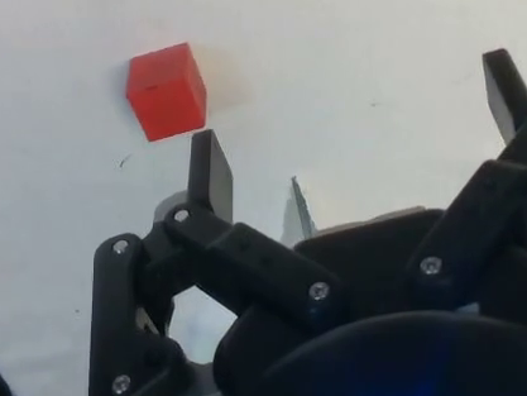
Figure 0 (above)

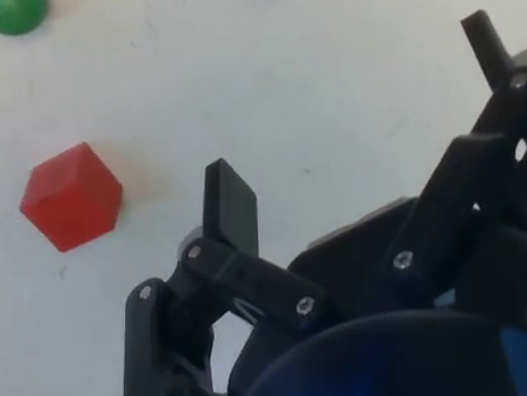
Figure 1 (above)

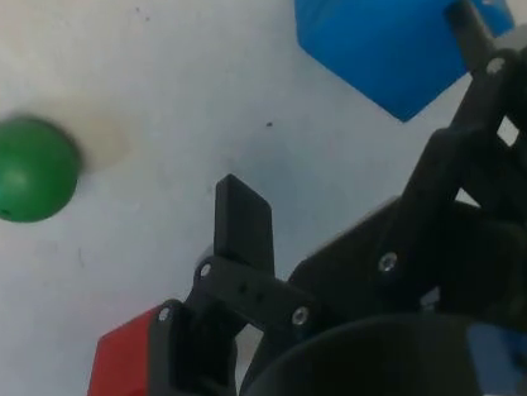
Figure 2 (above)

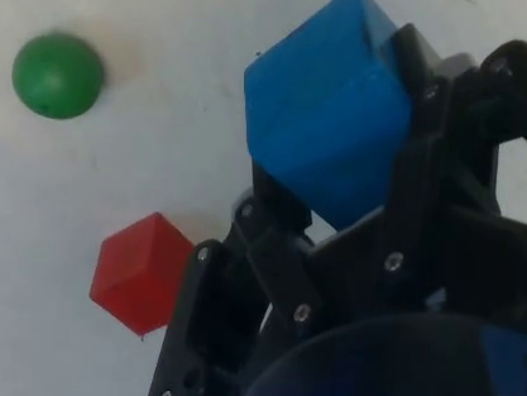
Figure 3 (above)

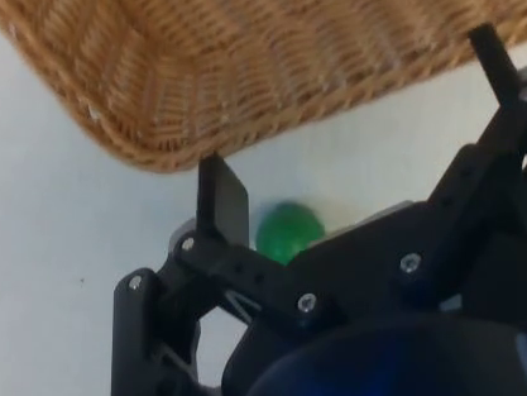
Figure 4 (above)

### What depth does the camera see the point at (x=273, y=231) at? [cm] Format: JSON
{"result_cm": 45.4}

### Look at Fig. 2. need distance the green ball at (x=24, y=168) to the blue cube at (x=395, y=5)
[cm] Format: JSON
{"result_cm": 15.6}

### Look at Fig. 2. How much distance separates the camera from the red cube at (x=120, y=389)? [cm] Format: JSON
{"result_cm": 39.1}

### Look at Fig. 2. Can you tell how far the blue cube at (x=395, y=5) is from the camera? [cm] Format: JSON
{"result_cm": 23.7}

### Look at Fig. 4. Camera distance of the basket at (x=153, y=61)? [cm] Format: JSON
{"result_cm": 38.8}

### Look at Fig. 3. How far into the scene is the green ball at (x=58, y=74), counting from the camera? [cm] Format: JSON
{"result_cm": 38.0}

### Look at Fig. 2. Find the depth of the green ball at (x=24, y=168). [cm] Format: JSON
{"result_cm": 30.3}

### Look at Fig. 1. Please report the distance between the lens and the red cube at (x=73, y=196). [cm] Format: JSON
{"result_cm": 53.5}

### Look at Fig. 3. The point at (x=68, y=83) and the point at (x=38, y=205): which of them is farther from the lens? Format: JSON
{"result": "point at (x=38, y=205)"}

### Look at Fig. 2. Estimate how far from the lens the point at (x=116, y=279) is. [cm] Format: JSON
{"result_cm": 40.1}

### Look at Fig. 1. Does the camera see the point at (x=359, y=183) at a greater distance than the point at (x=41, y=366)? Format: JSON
{"result": false}

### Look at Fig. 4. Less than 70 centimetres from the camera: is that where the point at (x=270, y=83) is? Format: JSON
{"result": true}

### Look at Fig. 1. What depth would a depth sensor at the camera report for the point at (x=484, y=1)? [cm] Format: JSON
{"result_cm": 51.3}

